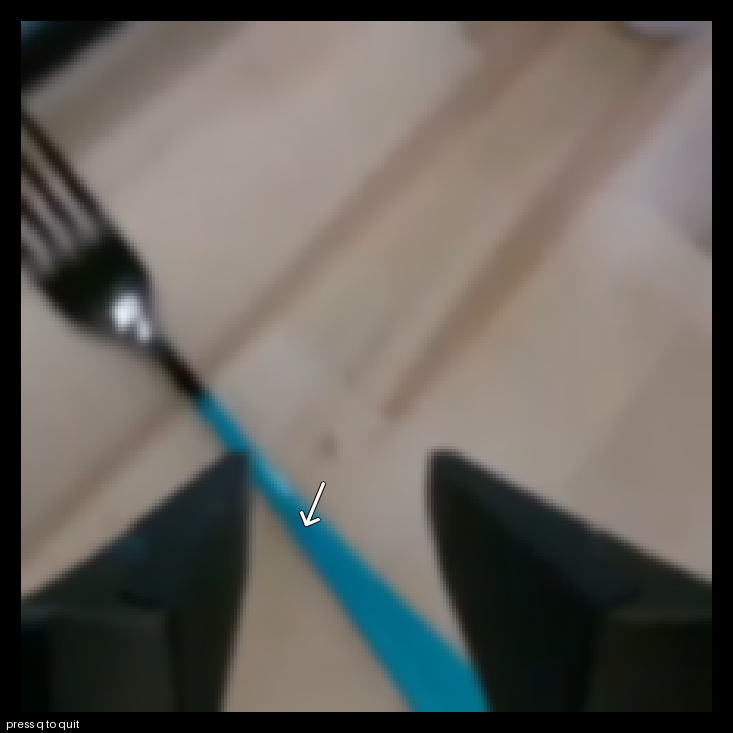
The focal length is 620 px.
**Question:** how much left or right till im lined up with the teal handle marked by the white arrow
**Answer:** 0.6 cm left

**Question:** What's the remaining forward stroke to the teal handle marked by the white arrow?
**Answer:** about 3.4 cm

